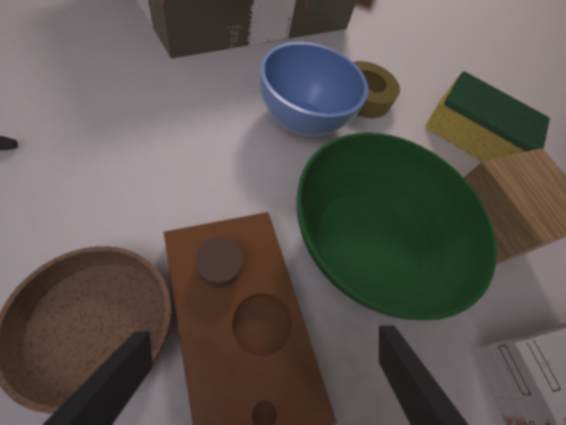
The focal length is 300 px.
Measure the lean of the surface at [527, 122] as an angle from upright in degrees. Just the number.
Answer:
90
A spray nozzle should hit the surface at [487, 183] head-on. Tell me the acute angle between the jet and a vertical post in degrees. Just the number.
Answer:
90
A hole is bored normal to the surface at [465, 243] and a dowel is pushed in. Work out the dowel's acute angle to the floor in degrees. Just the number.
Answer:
25
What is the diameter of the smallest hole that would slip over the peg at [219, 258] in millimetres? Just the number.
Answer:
27
